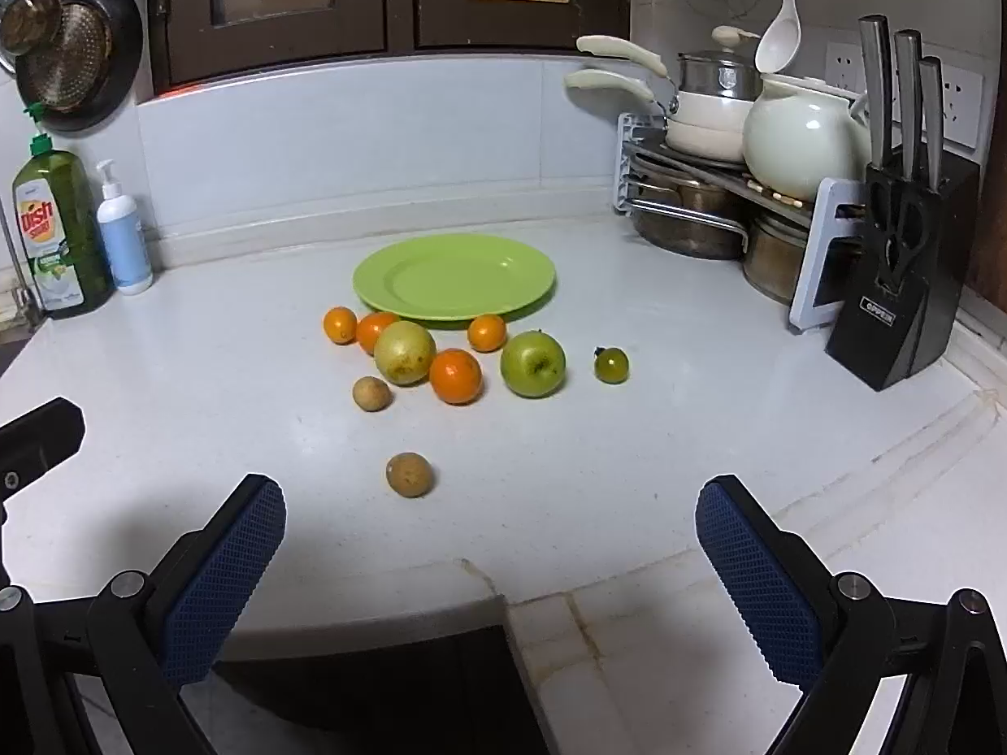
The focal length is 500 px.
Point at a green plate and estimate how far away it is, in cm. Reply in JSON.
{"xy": [436, 277], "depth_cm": 56.7}
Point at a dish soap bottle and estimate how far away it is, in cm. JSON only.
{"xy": [119, 218], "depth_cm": 50.6}
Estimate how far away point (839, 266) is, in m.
0.434
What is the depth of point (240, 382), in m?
0.402
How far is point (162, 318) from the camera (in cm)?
50.2
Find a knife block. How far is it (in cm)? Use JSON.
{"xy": [896, 317], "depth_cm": 34.8}
